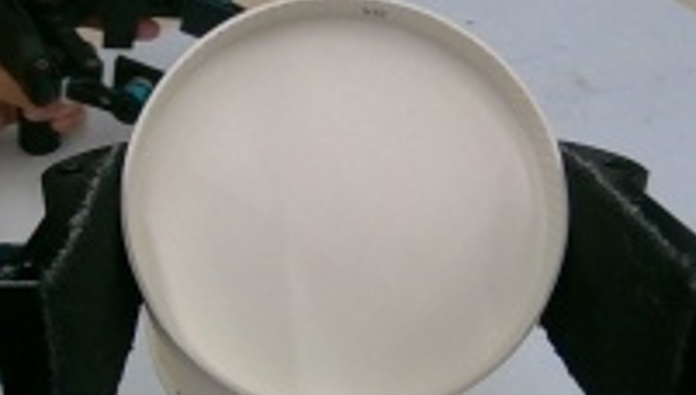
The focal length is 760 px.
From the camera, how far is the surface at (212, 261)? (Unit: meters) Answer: 0.093
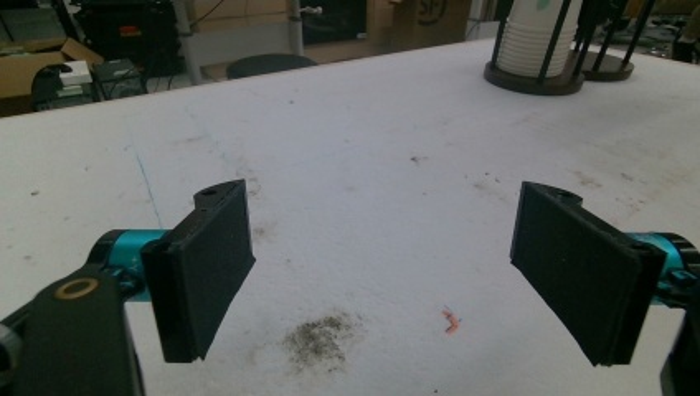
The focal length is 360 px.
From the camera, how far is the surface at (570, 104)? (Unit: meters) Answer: 0.358
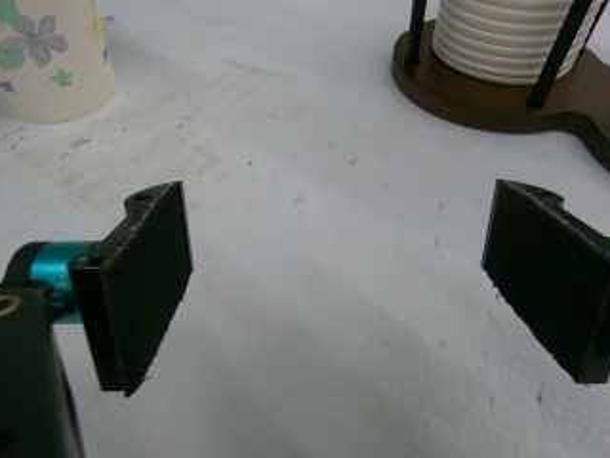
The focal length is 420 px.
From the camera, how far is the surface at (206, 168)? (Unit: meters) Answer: 0.181
